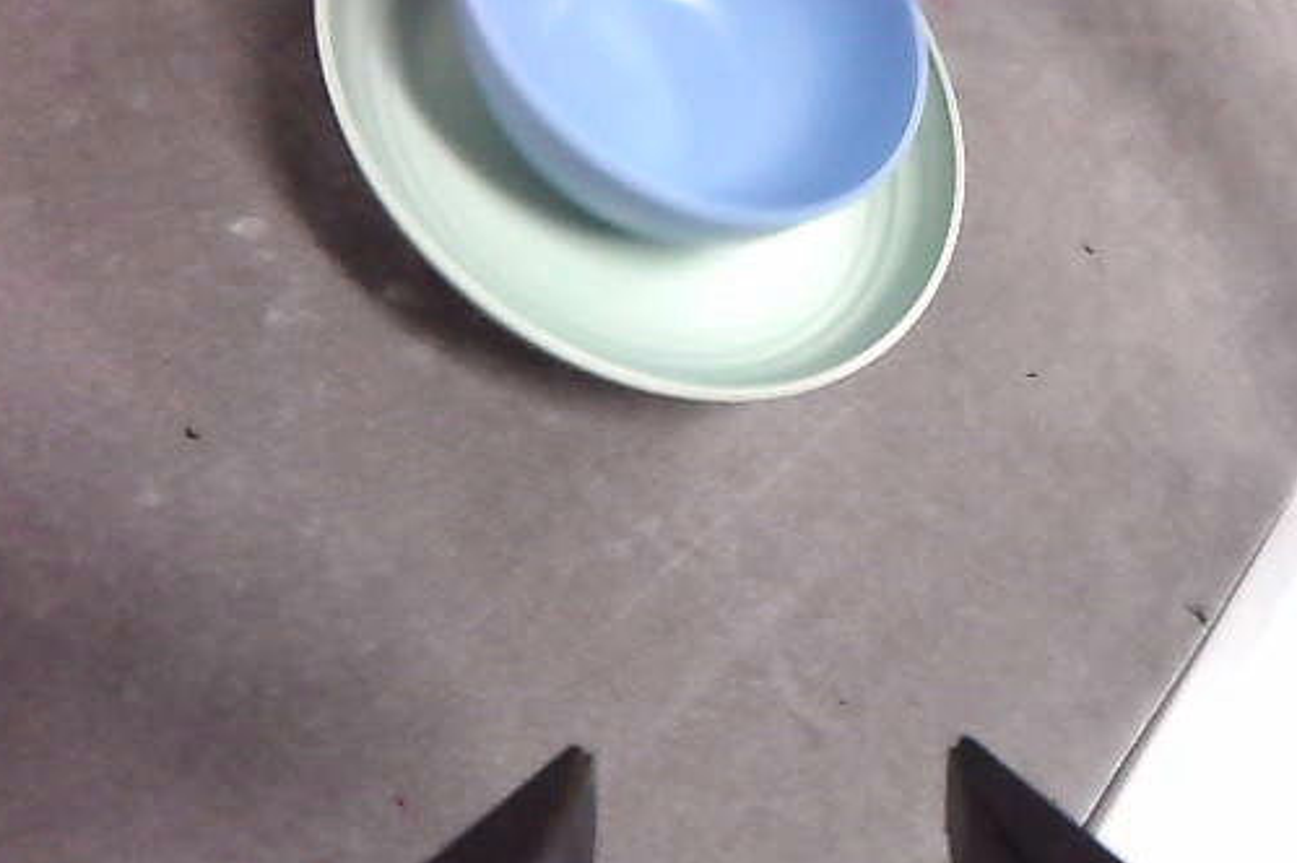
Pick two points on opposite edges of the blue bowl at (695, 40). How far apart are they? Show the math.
Physical span ≈ 14.7 cm
Opposite edges: (469, 55), (926, 55)
Apparent span = 926 − 469 = 457 px
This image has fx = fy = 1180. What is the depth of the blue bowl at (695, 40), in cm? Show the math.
Distance = focal length × physical span ÷ apparent span = 1180 × 14.7 ÷ 457 = 38.0 cm
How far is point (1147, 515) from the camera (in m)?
0.440
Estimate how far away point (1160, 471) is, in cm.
45.3
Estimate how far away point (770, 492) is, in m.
0.376
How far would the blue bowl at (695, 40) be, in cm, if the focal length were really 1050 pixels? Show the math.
Distance = focal length × physical span ÷ apparent span = 1050 × 14.7 ÷ 457 = 33.8 cm
